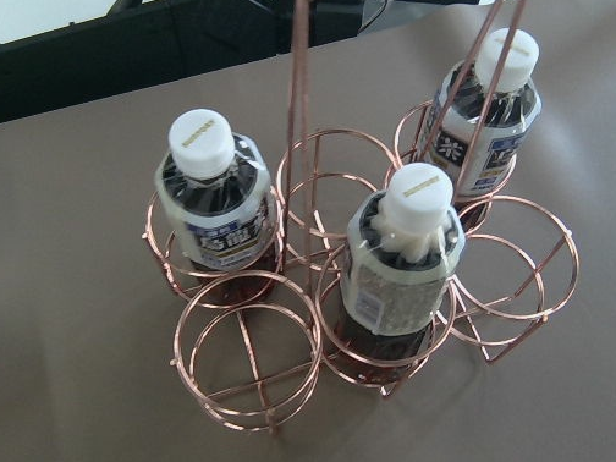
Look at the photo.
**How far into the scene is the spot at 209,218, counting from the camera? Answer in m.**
about 0.30 m

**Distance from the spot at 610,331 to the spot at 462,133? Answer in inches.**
about 10 in

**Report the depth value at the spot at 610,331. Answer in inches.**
about 18 in

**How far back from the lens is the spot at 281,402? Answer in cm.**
about 43 cm

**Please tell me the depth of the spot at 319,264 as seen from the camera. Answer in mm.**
about 484 mm

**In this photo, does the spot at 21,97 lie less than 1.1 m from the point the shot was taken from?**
yes

